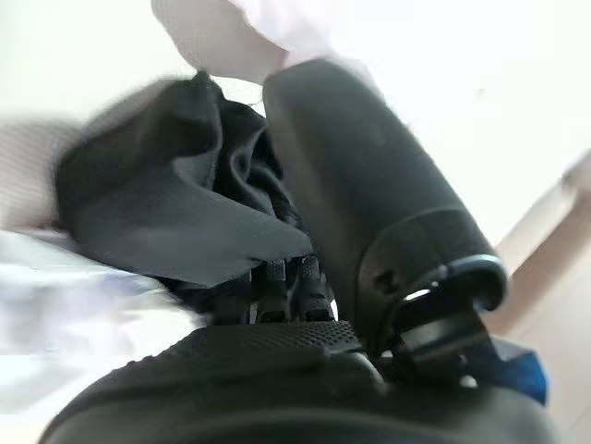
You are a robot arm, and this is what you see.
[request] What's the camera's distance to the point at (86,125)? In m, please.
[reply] about 0.219 metres
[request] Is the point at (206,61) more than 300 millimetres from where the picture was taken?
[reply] no
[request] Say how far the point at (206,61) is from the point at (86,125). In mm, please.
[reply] about 95 millimetres
